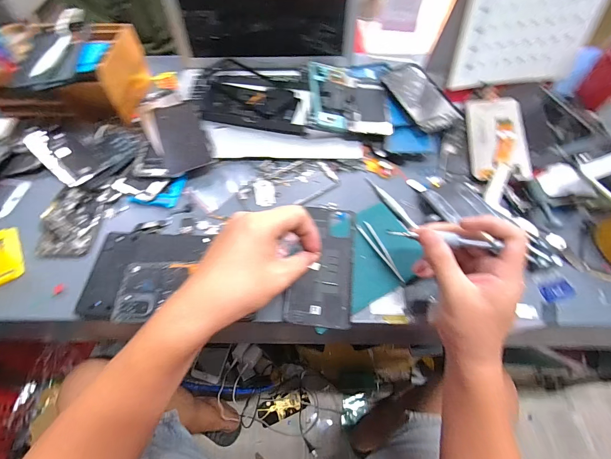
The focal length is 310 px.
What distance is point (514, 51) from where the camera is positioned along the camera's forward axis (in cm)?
49.7

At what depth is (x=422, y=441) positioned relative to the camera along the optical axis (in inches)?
19.24

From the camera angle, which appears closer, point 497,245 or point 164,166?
point 497,245

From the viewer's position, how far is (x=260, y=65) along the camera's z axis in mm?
568

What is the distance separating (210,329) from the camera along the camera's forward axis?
0.814 ft

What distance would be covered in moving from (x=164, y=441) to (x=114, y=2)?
3.491 feet

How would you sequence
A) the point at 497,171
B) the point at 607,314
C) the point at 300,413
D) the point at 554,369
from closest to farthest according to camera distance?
the point at 607,314, the point at 497,171, the point at 554,369, the point at 300,413

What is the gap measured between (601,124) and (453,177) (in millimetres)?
248

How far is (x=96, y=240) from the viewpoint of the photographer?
40.2 centimetres

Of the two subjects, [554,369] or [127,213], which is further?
[554,369]

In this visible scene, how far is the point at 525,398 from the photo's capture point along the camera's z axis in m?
0.955

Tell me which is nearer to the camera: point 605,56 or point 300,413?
point 605,56

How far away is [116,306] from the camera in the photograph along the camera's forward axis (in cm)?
33.7

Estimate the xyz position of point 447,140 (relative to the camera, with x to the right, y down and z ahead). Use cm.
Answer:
(22.1, -13.9, 48.7)

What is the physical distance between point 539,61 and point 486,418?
21.24 inches

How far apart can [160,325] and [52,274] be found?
23.9 centimetres

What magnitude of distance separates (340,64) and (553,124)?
1.177 ft

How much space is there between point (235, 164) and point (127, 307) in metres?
0.249

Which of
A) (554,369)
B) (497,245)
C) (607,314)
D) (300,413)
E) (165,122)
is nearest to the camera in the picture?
(497,245)

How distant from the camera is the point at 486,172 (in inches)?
17.07

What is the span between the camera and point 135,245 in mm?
389

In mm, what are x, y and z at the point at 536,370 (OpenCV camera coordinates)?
(562, 342, 758)

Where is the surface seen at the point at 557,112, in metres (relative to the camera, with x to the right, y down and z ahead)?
(0.382, -0.178, 0.478)
